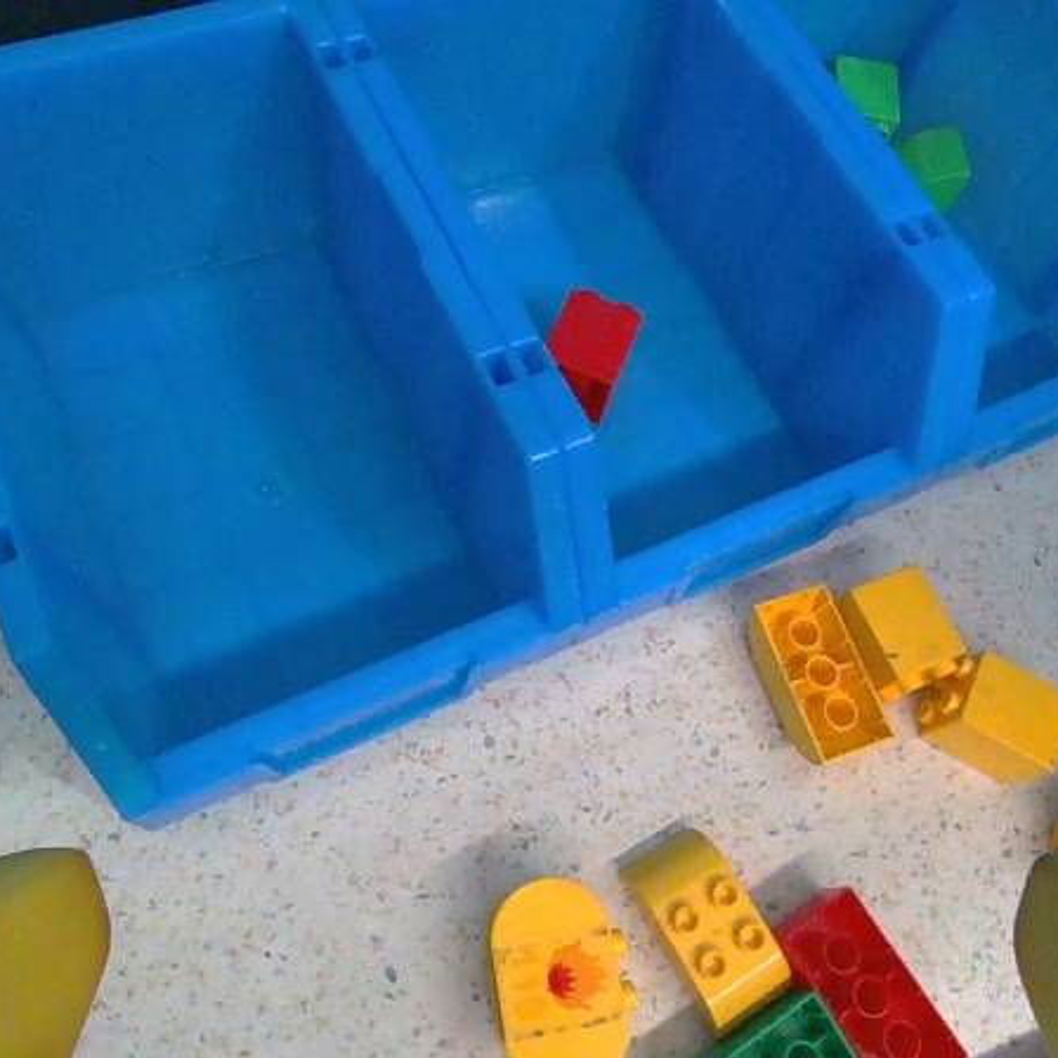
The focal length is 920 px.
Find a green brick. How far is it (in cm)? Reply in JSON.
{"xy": [870, 81], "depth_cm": 44.9}
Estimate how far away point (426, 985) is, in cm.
30.7
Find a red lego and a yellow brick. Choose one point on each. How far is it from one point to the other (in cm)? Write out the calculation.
Red lego: at (834, 945), depth ~ 31.0 cm
Yellow brick: at (997, 719), depth ~ 33.5 cm
Difference across the image ~ 9.9 cm
Depth difference = 33.5 - 31.0 = 2.5 cm
Total distance = sqrt(difference across the image**2 + depth difference**2) = sqrt(9.9**2 + 2.5**2) = 10.2 cm
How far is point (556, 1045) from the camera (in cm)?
27.8
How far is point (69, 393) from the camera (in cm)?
36.9
